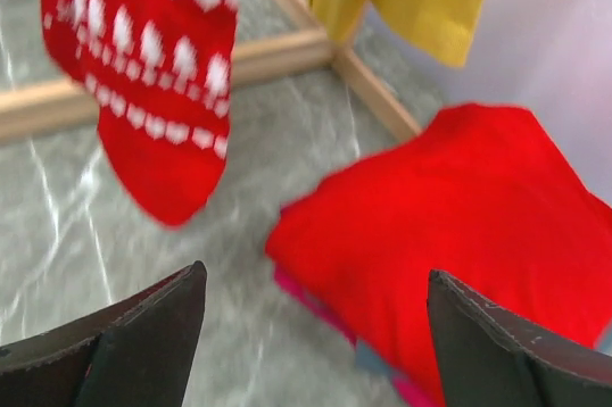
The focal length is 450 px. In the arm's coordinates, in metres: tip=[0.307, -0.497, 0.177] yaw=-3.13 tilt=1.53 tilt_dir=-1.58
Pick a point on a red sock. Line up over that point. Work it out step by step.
Red sock: pixel (170, 19)
Where the gripper would land: (240, 400)
Offset right in the picture ≈ -0.067 m
Offset up in the picture ≈ 0.084 m
Picture right, in the arm's axes = (cos(yaw), sin(yaw)) = (cos(-3.13), sin(-3.13)) = (-1.000, -0.012)
Picture up, in the arm's axes = (-sin(yaw), cos(yaw)) = (0.012, -1.000)
Move = offset right · picture right + offset up · picture up = -0.067 · (-1.000, -0.012) + 0.084 · (0.012, -1.000) = (0.068, -0.083) m
Goal = tip + move = (0.307, -0.497) + (0.068, -0.083) = (0.375, -0.580) m
Distance to move = √(0.068² + (-0.083)²) = 0.107 m
Lined up before the move (within 0.02 m)? 0.107 ≥ 0.02, so no
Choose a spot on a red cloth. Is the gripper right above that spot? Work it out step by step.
Red cloth: pixel (478, 199)
Where the gripper would land: (240, 400)
Offset right in the picture ≈ 0.159 m
Offset up in the picture ≈ 0.155 m
Picture right, in the arm's axes = (cos(yaw), sin(yaw)) = (cos(-3.13), sin(-3.13)) = (-1.000, -0.012)
Picture up, in the arm's axes = (-sin(yaw), cos(yaw)) = (0.012, -1.000)
Move = offset right · picture right + offset up · picture up = 0.159 · (-1.000, -0.012) + 0.155 · (0.012, -1.000) = (-0.157, -0.157) m
Goal = tip + move = (0.307, -0.497) + (-0.157, -0.157) = (0.150, -0.654) m
Distance to move = √((-0.157)² + (-0.157)²) = 0.222 m
Lined up (within 0.02 m)? 0.222 ≥ 0.02, so no
